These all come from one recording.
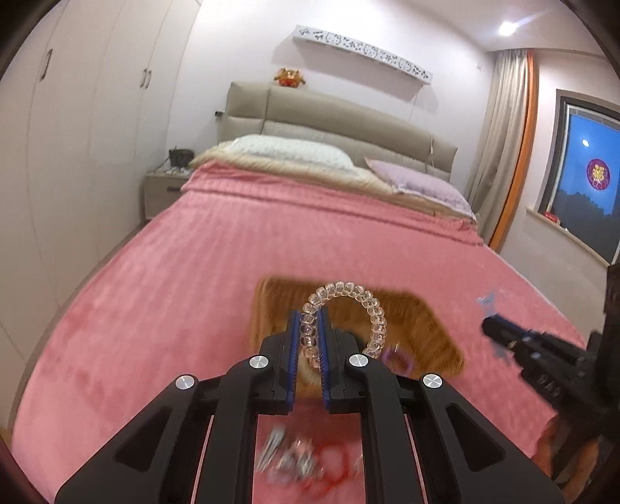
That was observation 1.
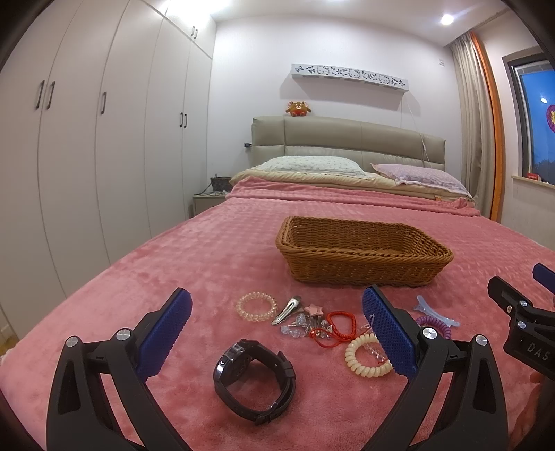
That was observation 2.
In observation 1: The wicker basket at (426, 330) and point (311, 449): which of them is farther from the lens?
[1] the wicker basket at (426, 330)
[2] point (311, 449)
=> 1
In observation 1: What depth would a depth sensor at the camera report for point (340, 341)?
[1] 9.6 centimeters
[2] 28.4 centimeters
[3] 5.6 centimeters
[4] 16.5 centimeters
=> 1
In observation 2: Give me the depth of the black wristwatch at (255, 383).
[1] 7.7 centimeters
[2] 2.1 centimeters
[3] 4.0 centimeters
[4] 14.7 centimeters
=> 4
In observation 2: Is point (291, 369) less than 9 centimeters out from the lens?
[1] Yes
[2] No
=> 2
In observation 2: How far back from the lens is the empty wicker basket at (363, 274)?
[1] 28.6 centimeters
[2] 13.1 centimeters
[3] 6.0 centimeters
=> 1
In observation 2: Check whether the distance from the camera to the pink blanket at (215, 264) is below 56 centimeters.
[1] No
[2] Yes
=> 2
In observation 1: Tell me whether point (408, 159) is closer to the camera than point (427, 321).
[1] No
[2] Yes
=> 1
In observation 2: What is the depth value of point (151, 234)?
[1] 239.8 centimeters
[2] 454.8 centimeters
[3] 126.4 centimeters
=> 3
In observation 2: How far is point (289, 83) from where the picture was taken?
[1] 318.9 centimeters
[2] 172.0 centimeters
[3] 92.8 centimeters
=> 2
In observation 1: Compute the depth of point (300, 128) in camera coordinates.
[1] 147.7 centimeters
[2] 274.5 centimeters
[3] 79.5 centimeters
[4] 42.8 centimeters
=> 1
